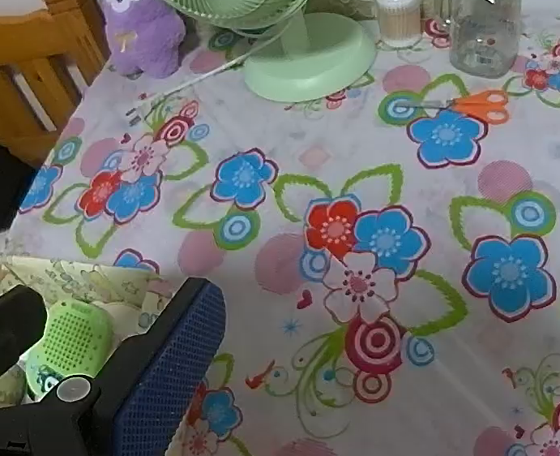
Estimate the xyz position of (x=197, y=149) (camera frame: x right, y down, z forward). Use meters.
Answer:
(-0.098, -0.088, 0.575)

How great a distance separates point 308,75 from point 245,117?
0.295ft

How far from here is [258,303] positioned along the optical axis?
1.443ft

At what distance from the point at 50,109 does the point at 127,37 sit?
372 millimetres

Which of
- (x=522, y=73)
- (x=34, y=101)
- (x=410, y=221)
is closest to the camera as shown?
(x=410, y=221)

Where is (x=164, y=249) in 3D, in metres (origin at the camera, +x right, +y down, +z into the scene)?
(-0.119, 0.024, 0.502)

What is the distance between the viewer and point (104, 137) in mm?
640

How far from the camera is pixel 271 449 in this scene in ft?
1.19

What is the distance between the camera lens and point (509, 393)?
0.33 m

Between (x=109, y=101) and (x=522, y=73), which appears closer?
(x=522, y=73)

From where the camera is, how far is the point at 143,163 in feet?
1.93

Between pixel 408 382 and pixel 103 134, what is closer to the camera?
pixel 408 382

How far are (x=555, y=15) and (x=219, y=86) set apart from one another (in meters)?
0.47

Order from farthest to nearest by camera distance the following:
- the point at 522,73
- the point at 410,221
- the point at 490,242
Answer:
1. the point at 522,73
2. the point at 410,221
3. the point at 490,242

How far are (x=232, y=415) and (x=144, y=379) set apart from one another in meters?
0.33

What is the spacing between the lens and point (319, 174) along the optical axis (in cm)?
50.6

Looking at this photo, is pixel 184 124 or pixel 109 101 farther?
pixel 109 101

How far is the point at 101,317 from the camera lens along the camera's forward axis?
0.39 metres

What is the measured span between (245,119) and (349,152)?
0.471 feet

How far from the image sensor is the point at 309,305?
0.42m

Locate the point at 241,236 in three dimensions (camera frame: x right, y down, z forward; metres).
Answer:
(-0.037, 0.009, 0.486)

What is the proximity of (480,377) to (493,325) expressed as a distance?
4.6cm

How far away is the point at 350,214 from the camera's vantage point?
46.8 cm
